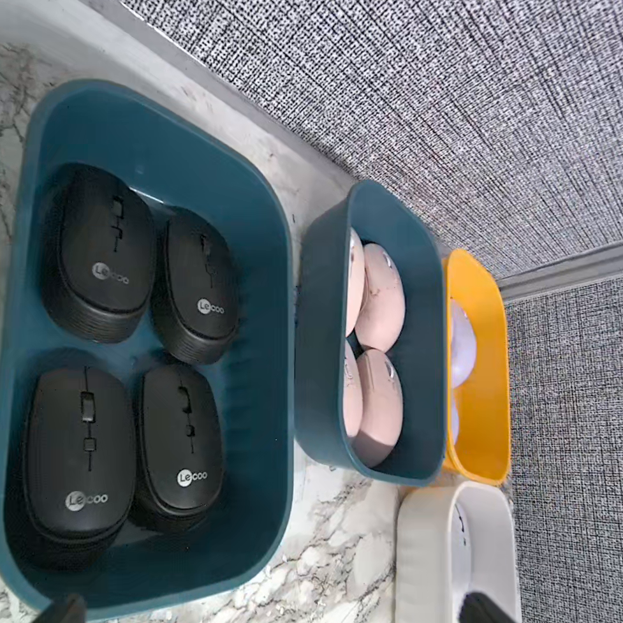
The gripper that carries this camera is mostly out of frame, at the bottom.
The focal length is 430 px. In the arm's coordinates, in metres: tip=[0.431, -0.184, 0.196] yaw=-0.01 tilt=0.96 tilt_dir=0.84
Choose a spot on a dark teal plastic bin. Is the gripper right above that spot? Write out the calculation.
Dark teal plastic bin: at (255, 245)
Going straight down, the gripper lands at: (49, 535)
Gap right in the image ≈ 0.128 m
Gap up in the image ≈ 0.179 m
Image right, in the arm's axes = (cos(yaw), sin(yaw)) = (cos(-0.01), sin(-0.01)) = (1.000, -0.010)
Image up, in the arm's axes = (-sin(yaw), cos(yaw)) = (0.010, 1.000)
Move = gap right × image right + gap up × image up = 0.128 × (1.000, -0.010) + 0.179 × (0.010, 1.000) = (0.130, 0.178) m
Goal = tip + move = (0.431, -0.184) + (0.130, 0.178) = (0.561, -0.006) m
Distance to move = √(0.130² + 0.178²) = 0.220 m
Lined up (within 0.02 m)? 0.220 ≥ 0.02, so no
